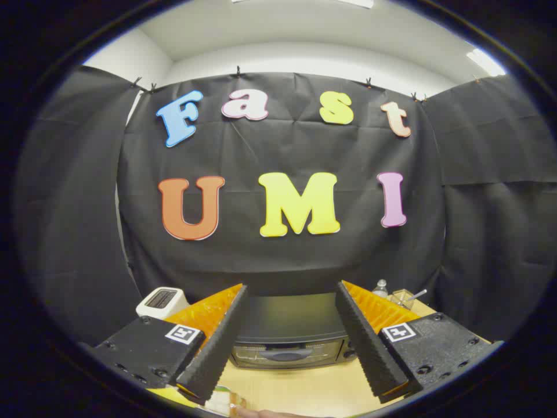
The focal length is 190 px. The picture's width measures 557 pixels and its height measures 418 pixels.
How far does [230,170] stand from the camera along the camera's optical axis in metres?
0.774

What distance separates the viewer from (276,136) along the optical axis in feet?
2.631

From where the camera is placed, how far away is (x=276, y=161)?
795 mm

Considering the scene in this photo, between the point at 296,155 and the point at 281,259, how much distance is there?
511 millimetres

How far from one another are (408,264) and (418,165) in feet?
2.050

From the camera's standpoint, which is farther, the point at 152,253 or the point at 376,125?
the point at 376,125

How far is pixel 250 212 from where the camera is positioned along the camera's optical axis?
0.763 metres

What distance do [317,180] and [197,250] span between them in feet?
2.018

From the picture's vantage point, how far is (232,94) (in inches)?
31.30

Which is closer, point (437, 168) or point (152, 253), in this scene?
point (152, 253)

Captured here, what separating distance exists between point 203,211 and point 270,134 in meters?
0.481

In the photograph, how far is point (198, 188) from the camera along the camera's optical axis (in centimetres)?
75.7

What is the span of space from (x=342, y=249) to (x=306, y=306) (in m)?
0.392

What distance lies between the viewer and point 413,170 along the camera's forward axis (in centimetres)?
80.4

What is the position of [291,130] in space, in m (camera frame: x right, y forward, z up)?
(0.055, 0.812, 0.416)

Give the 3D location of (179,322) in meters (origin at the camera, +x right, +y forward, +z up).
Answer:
(-0.057, 0.075, -0.070)

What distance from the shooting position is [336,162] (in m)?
0.817

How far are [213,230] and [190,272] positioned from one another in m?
0.243

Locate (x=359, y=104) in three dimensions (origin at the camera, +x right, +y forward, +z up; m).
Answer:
(0.432, 0.831, 0.673)

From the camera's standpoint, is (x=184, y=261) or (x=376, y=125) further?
(x=376, y=125)

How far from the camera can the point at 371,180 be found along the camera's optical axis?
80.6 centimetres
